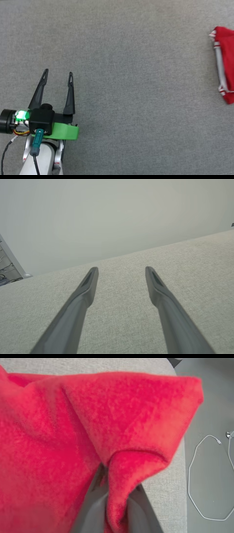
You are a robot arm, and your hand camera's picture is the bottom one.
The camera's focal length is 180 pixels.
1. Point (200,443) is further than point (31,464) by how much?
836mm farther.
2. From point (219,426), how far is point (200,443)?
Around 213mm.
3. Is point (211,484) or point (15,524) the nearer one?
The nearer one is point (15,524).
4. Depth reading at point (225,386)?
The camera is 1200mm from point (225,386).
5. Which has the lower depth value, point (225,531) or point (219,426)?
It's point (225,531).
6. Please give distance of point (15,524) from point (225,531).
They're about 1065mm apart.
